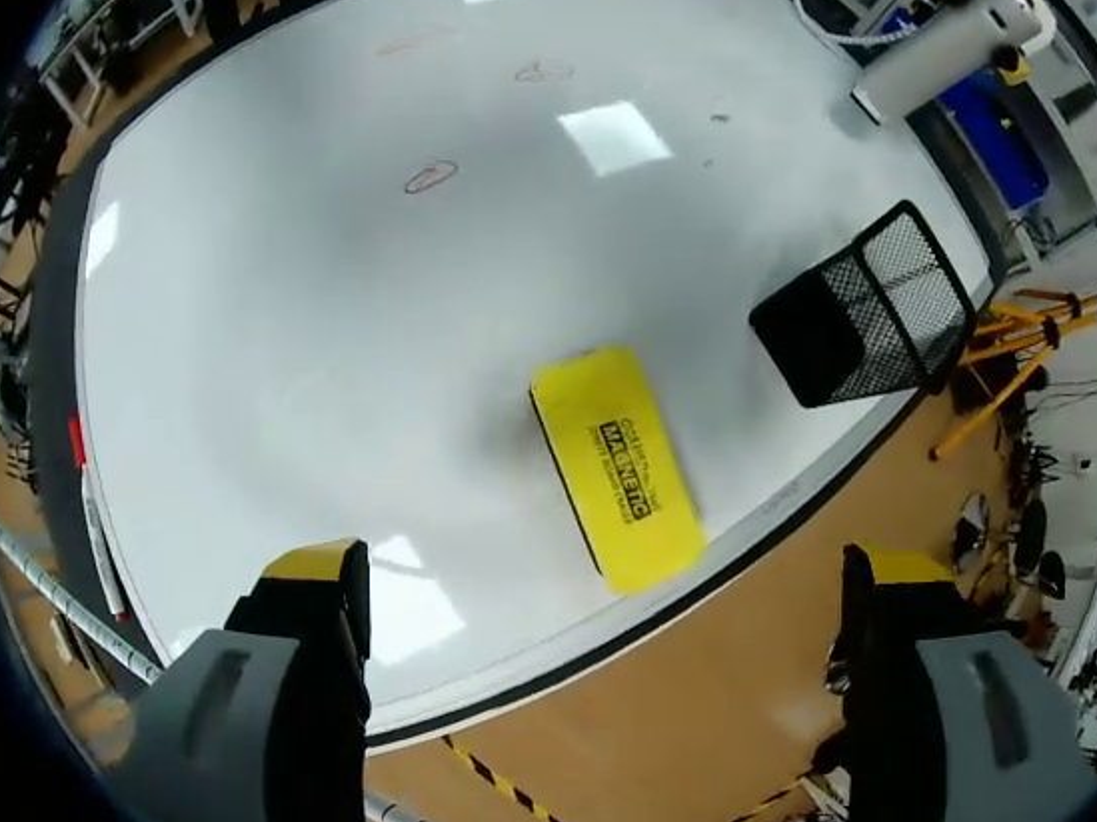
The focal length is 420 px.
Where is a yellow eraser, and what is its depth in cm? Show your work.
Pixel: (592, 399)
Edges: (566, 488), (670, 450)
Span in the image = sqrt((670 - 566)^2 + (488 - 450)^2) = 111 px
Physical span: about 4.8 cm
Distance = focal length * physical span / span in the image = 420 * 4.8 / 111 = 18.2 cm
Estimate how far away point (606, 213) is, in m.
0.23
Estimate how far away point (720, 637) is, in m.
0.96
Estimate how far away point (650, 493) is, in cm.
17.9
